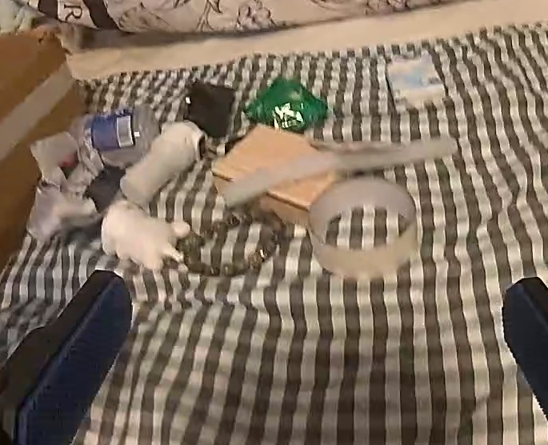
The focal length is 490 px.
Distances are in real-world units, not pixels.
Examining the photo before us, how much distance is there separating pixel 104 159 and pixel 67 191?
0.11m

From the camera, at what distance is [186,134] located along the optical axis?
483mm

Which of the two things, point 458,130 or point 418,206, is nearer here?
point 418,206

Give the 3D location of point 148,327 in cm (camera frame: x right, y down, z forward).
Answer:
(-9.8, 8.4, 37.2)

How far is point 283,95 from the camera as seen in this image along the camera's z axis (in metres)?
0.50

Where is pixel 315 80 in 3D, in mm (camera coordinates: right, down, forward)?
(47, -164, 554)

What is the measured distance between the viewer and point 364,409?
28.9 cm

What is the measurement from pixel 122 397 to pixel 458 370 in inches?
9.00

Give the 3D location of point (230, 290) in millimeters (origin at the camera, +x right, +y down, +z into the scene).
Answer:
(-33, 52, 373)

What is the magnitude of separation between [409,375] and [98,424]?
21.4 cm

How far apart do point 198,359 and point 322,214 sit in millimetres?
151

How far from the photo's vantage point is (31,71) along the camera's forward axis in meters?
0.45

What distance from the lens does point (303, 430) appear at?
0.29m

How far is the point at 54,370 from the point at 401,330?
0.28m

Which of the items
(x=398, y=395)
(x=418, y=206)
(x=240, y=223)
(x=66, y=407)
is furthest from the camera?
(x=240, y=223)

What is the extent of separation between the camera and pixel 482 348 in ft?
0.97

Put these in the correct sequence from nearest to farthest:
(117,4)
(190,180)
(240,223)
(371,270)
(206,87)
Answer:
1. (371,270)
2. (240,223)
3. (190,180)
4. (206,87)
5. (117,4)

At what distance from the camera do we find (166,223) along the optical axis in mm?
418

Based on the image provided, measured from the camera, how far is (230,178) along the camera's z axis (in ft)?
1.39

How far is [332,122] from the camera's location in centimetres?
48.9

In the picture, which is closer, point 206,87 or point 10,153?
point 10,153

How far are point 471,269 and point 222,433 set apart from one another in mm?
204

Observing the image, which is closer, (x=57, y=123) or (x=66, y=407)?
(x=66, y=407)
